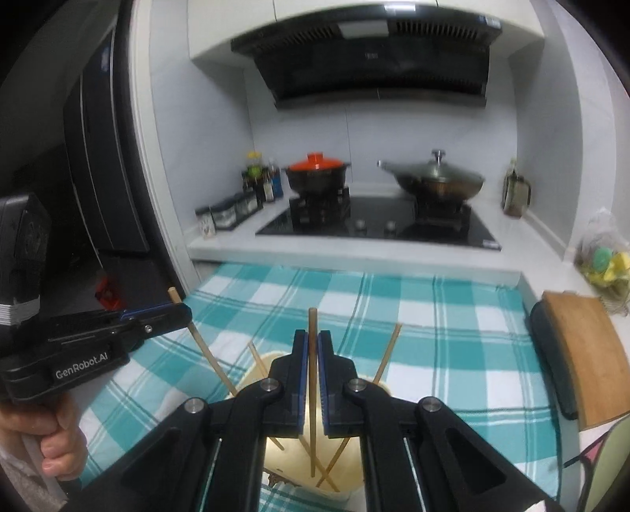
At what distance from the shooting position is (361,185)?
3.342 ft

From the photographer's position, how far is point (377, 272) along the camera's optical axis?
1.874 feet

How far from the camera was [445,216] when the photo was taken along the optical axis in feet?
2.174

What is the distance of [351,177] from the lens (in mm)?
1025

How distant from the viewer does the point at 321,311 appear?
19.68 inches

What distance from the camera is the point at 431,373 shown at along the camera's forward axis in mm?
333

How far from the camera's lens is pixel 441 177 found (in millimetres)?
561

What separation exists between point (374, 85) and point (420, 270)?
0.720 meters

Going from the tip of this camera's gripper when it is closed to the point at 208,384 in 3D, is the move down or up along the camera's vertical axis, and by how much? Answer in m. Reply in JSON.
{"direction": "down", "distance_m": 0.161}

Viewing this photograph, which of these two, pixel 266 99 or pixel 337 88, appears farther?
pixel 266 99

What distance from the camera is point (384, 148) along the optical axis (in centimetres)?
89.9

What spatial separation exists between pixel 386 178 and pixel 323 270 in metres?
0.613

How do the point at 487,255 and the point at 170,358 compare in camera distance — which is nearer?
the point at 170,358

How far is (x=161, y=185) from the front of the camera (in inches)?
24.63

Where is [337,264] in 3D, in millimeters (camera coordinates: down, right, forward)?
(-21, 67, 599)

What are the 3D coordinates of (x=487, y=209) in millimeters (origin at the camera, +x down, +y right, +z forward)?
(-256, 721, 771)

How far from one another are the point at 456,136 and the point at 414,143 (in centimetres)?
19.5

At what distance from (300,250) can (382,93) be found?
2.296ft

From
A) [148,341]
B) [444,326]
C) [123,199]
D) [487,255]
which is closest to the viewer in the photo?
[444,326]

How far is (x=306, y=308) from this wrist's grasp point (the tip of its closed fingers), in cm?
38.9

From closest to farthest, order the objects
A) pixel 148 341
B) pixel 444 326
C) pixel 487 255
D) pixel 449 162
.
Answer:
pixel 444 326
pixel 148 341
pixel 487 255
pixel 449 162

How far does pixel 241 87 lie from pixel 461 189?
1.049 m

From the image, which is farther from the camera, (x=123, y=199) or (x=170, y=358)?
(x=123, y=199)

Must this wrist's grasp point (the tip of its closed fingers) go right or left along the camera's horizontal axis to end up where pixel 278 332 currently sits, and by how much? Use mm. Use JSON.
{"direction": "left", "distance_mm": 64}

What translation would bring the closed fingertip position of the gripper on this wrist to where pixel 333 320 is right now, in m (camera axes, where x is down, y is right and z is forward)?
(0.059, 0.044, 0.344)

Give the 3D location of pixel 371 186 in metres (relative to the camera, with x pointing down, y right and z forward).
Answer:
(-0.379, 0.271, 1.003)

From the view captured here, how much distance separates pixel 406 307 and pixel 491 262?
0.264 metres
